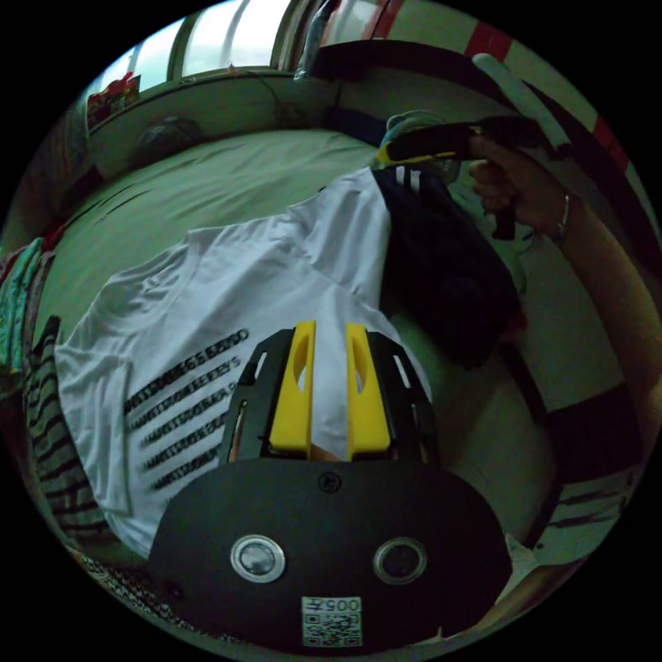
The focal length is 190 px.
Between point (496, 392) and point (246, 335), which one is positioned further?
point (496, 392)

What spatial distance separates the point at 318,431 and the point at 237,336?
0.558ft

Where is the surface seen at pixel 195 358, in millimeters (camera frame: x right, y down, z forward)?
(-188, 30, 223)

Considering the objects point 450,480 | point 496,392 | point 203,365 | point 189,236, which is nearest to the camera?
point 450,480

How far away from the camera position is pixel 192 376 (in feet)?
0.705

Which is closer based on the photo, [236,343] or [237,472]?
[237,472]

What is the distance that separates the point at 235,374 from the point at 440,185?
1.397 ft

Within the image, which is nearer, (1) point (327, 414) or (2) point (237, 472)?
(2) point (237, 472)

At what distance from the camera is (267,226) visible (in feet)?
1.146

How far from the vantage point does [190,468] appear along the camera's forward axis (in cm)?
17.2

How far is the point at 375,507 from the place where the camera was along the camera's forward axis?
0.040 m

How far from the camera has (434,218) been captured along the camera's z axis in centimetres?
22.3

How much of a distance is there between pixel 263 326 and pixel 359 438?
23.9 cm

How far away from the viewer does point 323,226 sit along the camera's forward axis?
12.60 inches

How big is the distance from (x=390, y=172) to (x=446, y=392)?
0.387 meters

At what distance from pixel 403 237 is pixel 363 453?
29.8cm

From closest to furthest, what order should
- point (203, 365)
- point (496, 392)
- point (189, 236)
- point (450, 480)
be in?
point (450, 480)
point (203, 365)
point (189, 236)
point (496, 392)

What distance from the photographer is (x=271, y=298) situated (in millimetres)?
286

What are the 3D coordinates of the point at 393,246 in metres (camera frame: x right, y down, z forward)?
(0.098, -0.148, 0.289)

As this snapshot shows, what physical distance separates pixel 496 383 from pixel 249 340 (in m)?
1.639

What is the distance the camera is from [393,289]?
0.336 m

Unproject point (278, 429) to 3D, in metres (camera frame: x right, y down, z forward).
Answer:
(-0.020, 0.035, 0.066)

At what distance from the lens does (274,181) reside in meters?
0.428
